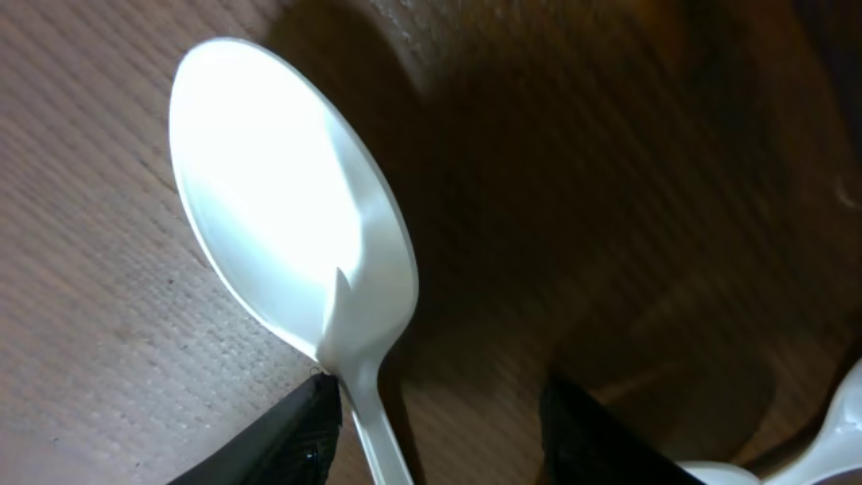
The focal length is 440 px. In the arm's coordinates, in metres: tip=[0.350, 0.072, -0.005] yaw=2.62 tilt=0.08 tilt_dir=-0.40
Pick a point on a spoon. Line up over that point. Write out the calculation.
Spoon: at (294, 214)
Spot straight below the gripper: (432, 375)
Gap right in the picture ~ -0.026 m
Gap up in the picture ~ 0.041 m
Picture right, in the arm's axes = (cos(yaw), sin(yaw)) = (cos(2.62), sin(2.62)) = (-0.867, 0.498)
Picture up, in the arm's axes = (-sin(yaw), cos(yaw)) = (-0.498, -0.867)
Move = gap right * picture right + gap up * picture up = -0.026 * (-0.867, 0.498) + 0.041 * (-0.498, -0.867) = (0.002, -0.048) m
New position = tip + move = (0.350, 0.072) + (0.002, -0.048) = (0.352, 0.024) m
Distance to move = sqrt(0.002**2 + (-0.048)**2) = 0.048 m
Lined up before moving (within 0.02 m)? 0.048 >= 0.02, so no
